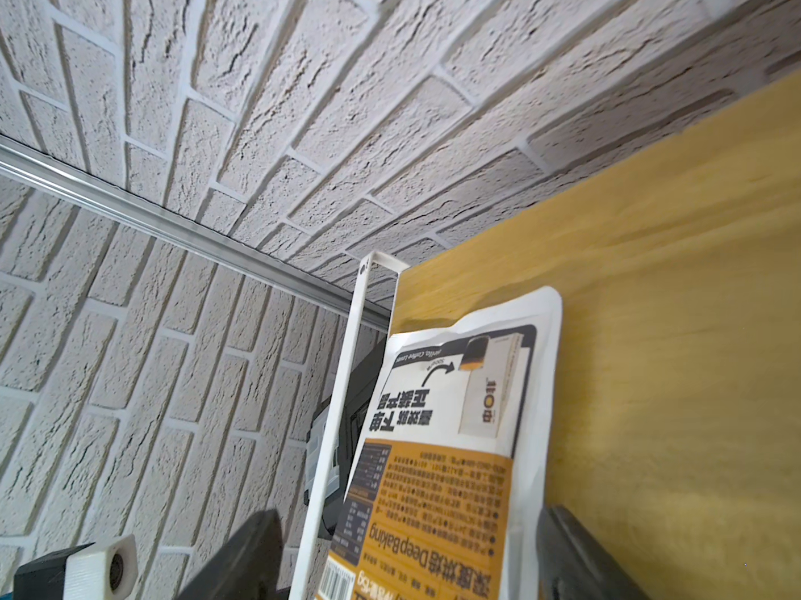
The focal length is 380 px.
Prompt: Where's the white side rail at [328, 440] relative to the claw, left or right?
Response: left

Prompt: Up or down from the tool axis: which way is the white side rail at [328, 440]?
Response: down

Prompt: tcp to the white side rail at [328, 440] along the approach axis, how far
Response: 0.073 m

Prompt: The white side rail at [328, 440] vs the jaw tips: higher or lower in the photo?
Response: higher

